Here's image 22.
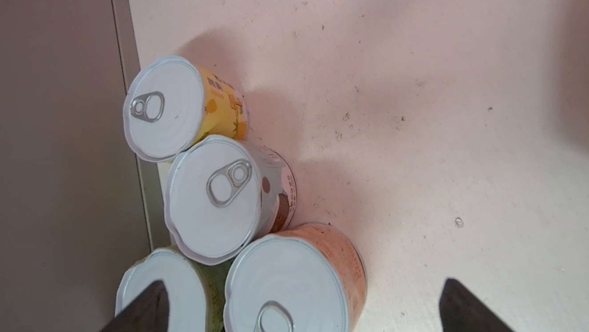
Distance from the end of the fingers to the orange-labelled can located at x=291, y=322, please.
83 millimeters
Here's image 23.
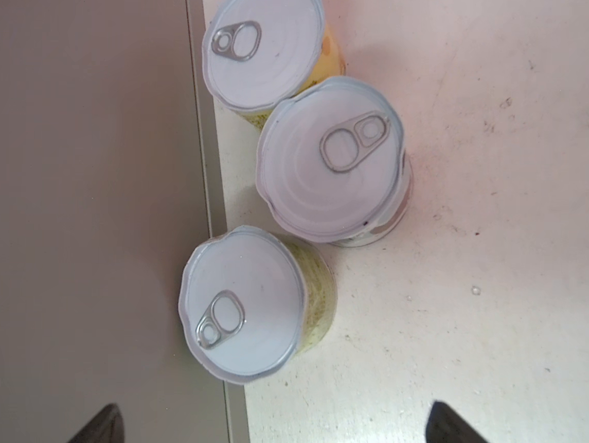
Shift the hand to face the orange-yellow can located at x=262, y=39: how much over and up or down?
left 1 millimeter, up 87 millimeters
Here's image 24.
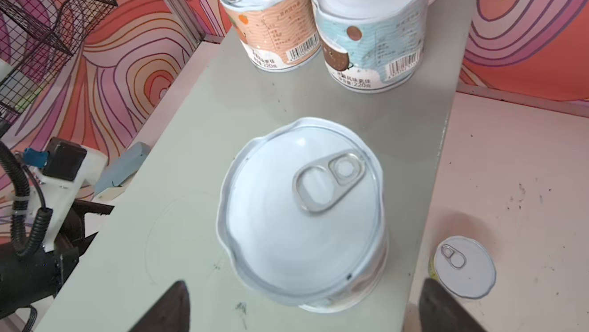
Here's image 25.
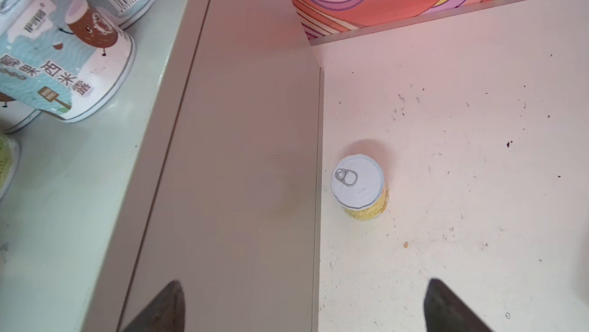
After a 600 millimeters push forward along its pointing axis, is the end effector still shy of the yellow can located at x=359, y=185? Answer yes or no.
no
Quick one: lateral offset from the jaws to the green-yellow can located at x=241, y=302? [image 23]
left 12 millimeters
